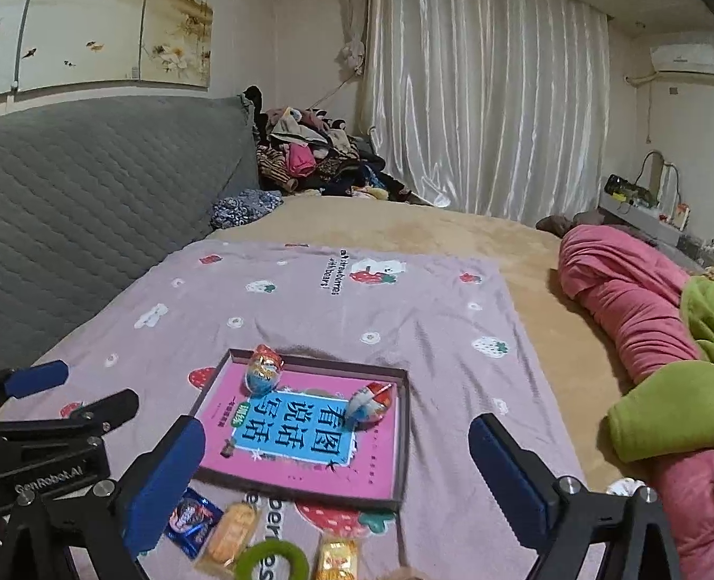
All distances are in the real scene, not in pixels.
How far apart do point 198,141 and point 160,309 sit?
86.5 centimetres

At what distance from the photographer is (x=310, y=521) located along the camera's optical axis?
0.985 feet

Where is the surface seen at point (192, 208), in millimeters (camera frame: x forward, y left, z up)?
(1117, 627, 330)

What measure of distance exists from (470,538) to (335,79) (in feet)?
9.321

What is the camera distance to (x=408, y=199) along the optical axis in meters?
2.237

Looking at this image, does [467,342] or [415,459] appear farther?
[467,342]

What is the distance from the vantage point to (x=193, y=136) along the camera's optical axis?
3.634 feet

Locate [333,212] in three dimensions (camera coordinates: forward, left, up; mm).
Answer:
(1410, 102, 345)

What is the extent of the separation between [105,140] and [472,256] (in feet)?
4.001

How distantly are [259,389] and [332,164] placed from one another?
1.638m

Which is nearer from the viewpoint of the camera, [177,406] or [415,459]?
[415,459]

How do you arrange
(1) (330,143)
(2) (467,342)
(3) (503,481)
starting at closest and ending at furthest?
1. (3) (503,481)
2. (2) (467,342)
3. (1) (330,143)

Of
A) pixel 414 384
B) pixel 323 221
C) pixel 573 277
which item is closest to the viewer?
pixel 414 384

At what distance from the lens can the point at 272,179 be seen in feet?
5.567

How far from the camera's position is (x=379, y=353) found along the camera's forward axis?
0.560 metres

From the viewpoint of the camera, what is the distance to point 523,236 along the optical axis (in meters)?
1.321

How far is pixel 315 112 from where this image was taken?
7.534 ft

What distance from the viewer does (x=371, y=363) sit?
53.5 cm

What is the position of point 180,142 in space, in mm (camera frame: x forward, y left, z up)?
(1026, 665, 590)

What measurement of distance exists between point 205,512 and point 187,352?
0.329 m

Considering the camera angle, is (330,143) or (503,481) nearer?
(503,481)

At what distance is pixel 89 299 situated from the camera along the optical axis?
2.094ft

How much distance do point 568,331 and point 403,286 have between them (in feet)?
1.426
